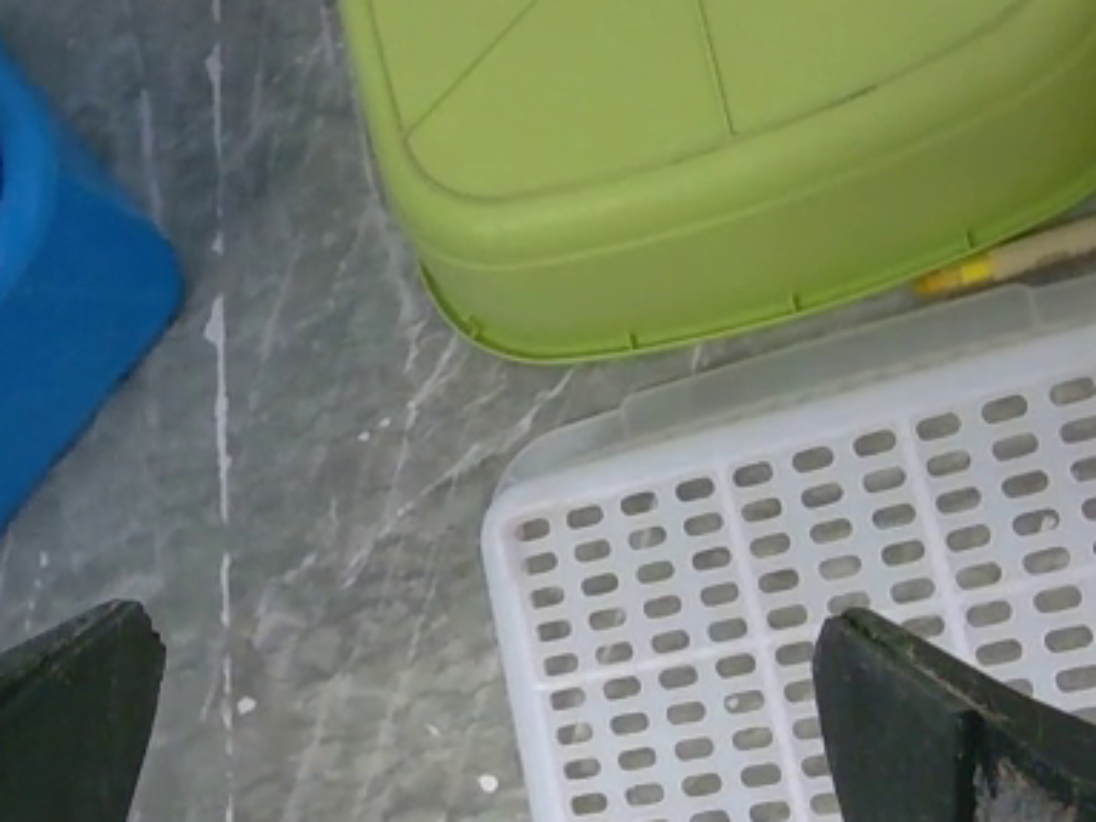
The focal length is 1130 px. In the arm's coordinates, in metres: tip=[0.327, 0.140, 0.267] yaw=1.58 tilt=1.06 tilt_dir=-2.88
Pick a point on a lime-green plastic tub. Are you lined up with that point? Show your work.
Lime-green plastic tub: at (708, 75)
Going straight down, the gripper lands at: (752, 625)
Gap right in the picture: about -0.014 m
Gap up in the picture: about 0.163 m
Picture right, in the arm's axes = (cos(yaw), sin(yaw)) = (cos(1.58), sin(1.58)) = (-0.009, 1.000)
Picture up, in the arm's axes = (-sin(yaw), cos(yaw)) = (-1.000, -0.009)
Move = gap right * picture right + gap up * picture up = -0.014 * (-0.009, 1.000) + 0.163 * (-1.000, -0.009) = (-0.163, -0.015) m
Target = tip + move = (0.327, 0.140) + (-0.163, -0.015) = (0.164, 0.125) m
Length of the move = sqrt((-0.163)^2 + (-0.015)^2) = 0.164 m
Lined up (within 0.02 m)? 0.164 >= 0.02, so no
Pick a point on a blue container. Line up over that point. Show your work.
Blue container: at (44, 290)
Going straight down, the gripper lands at: (752, 625)
Gap right in the picture: about -0.254 m
Gap up in the picture: about 0.118 m
Picture right, in the arm's axes = (cos(yaw), sin(yaw)) = (cos(1.58), sin(1.58)) = (-0.009, 1.000)
Picture up, in the arm's axes = (-sin(yaw), cos(yaw)) = (-1.000, -0.009)
Move = gap right * picture right + gap up * picture up = -0.254 * (-0.009, 1.000) + 0.118 * (-1.000, -0.009) = (-0.116, -0.255) m
Target = tip + move = (0.327, 0.140) + (-0.116, -0.255) = (0.211, -0.115) m
Length of the move = sqrt((-0.116)^2 + (-0.255)^2) = 0.280 m
Already lined up (within 0.02 m)? 0.280 >= 0.02, so no
